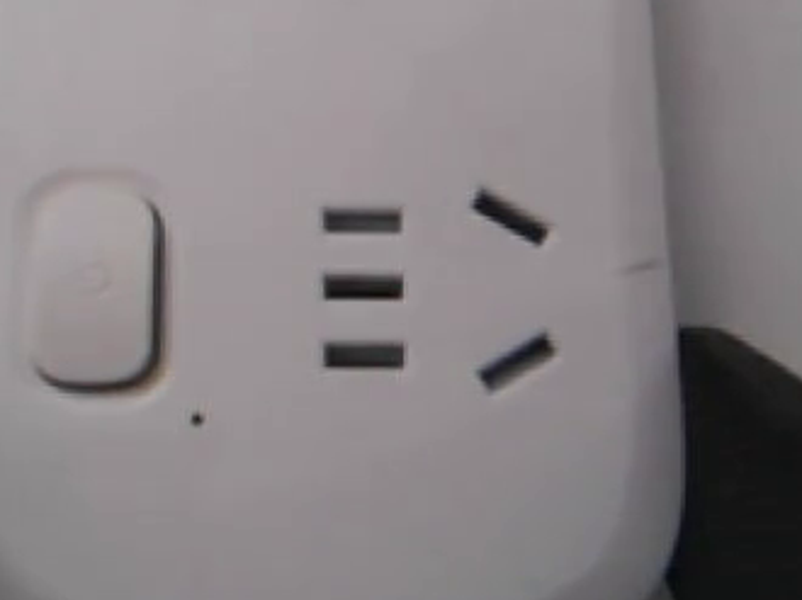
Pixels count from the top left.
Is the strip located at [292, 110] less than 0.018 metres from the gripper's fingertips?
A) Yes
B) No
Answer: B) No
